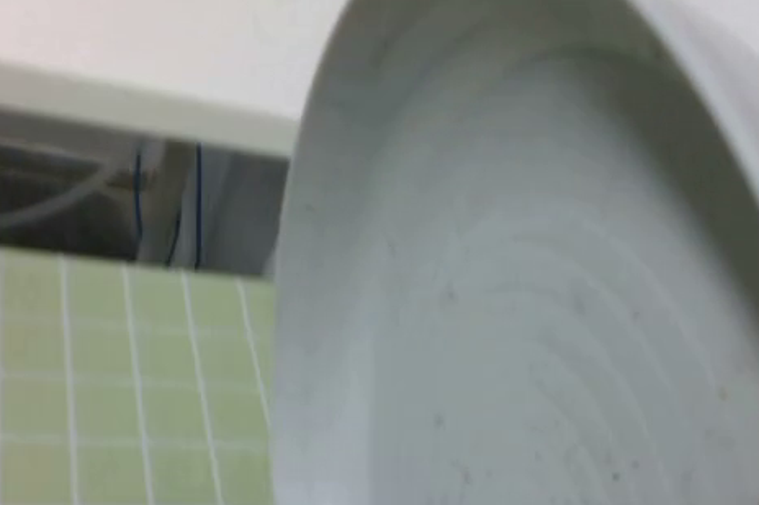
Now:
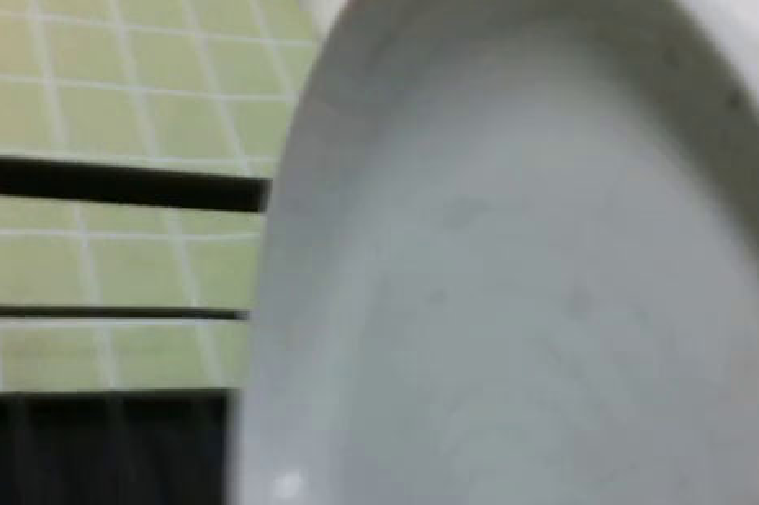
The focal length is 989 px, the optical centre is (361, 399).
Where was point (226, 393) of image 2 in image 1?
out of view
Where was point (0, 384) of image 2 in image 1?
out of view
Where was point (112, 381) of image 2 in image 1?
out of view
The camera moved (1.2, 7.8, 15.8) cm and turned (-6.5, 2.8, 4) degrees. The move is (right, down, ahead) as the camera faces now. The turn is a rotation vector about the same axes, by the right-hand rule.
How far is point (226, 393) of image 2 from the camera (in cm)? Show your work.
In image 1: out of view, so can't triangulate
Depth by eye ≈ 36.6 cm
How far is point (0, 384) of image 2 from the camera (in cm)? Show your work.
In image 1: out of view, so can't triangulate
Depth by eye ≈ 34.6 cm
